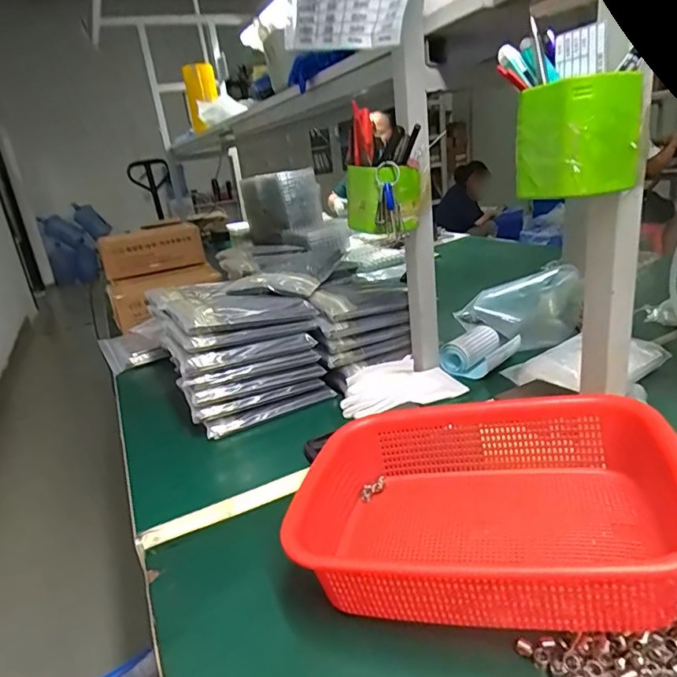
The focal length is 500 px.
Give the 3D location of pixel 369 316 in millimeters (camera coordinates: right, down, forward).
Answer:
(46, -32, 732)

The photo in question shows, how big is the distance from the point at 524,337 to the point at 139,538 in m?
0.648

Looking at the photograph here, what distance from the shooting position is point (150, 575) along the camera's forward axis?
44.8 cm

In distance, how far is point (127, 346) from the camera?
3.582ft

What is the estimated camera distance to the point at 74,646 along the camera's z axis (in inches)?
78.22

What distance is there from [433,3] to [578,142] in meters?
0.387

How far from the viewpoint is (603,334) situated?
0.460 metres

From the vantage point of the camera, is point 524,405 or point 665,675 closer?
point 665,675

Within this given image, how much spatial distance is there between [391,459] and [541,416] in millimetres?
154

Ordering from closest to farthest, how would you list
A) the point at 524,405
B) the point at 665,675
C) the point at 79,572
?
the point at 665,675 → the point at 524,405 → the point at 79,572

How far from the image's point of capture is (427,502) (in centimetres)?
49.5

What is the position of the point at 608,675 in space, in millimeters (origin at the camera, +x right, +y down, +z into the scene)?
(166, 208, 307)

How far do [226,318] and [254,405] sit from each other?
0.422ft

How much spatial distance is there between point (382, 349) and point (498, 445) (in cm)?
31.2

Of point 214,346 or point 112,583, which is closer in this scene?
point 214,346

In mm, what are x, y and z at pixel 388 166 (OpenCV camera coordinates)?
(61, -211, 609)

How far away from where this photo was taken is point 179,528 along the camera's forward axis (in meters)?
0.509

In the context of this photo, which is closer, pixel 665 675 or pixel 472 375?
pixel 665 675

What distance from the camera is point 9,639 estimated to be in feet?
6.239

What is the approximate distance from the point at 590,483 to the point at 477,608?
176 millimetres

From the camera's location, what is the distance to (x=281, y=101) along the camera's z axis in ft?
3.791

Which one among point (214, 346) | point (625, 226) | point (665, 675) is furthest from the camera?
point (214, 346)

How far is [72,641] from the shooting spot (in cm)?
198.8
